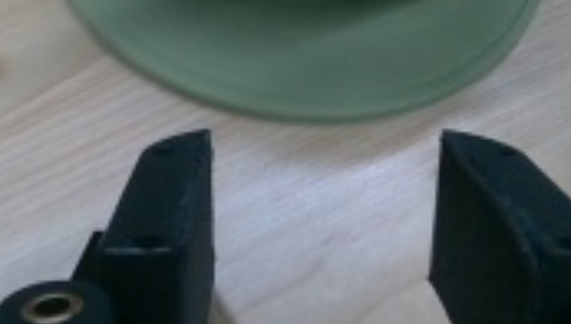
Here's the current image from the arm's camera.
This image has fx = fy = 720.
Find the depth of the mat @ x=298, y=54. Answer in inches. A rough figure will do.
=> 8 inches
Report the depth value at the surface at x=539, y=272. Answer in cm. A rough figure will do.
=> 8 centimetres
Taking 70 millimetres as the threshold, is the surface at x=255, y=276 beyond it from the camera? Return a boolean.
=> true
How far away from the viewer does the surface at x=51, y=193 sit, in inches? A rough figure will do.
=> 7 inches
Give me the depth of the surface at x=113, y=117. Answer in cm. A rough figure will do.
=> 19 centimetres
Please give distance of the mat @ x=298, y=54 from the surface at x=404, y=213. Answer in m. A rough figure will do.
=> 0.05 metres
